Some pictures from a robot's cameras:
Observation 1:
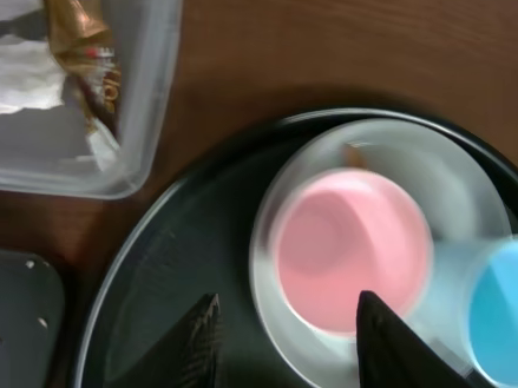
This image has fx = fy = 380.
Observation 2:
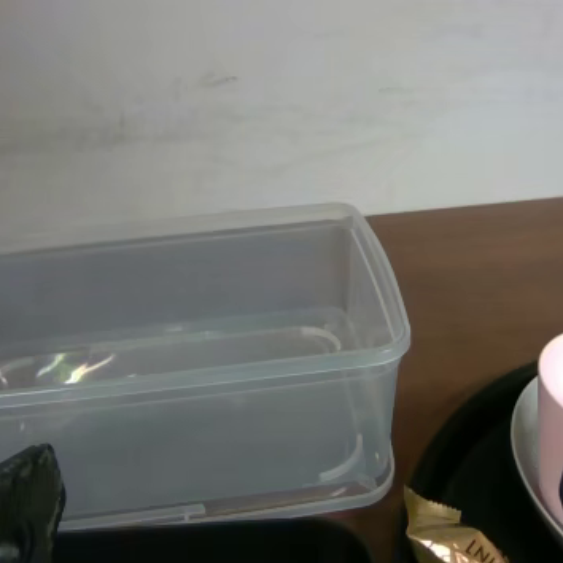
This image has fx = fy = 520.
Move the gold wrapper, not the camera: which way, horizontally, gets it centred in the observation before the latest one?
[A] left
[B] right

B

